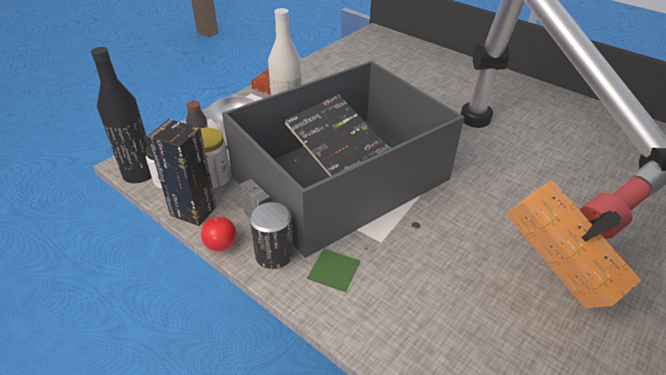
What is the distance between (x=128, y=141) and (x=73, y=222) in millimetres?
1531

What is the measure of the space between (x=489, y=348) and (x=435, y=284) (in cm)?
14.5

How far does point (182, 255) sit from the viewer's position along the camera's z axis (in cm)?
214.8

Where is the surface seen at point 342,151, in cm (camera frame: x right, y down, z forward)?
(2.0, -7.6, 102.1)

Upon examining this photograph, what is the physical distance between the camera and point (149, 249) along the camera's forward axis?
85.49 inches

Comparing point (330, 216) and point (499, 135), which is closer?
point (330, 216)

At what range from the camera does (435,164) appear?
103.4 cm

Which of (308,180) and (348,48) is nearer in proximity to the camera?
(308,180)

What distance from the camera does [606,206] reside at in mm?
805

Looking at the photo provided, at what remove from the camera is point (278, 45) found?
3.606ft

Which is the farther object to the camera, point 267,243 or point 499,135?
point 499,135

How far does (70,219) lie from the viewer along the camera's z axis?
2.30 metres

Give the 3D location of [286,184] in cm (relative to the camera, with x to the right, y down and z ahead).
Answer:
(-8.3, -0.5, 86.3)

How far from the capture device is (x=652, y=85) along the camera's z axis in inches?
49.98

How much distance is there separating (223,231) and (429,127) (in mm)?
508

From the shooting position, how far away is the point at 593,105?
4.453 ft

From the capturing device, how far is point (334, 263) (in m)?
0.92

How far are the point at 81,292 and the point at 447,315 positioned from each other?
170.4cm

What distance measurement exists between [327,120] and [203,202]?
31.6 centimetres

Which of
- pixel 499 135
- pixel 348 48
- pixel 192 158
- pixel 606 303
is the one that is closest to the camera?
pixel 606 303

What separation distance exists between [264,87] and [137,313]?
3.684ft

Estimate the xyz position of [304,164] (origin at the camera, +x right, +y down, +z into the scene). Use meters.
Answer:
(-0.067, -0.055, 1.141)

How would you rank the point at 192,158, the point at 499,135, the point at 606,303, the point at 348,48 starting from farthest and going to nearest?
1. the point at 348,48
2. the point at 499,135
3. the point at 192,158
4. the point at 606,303
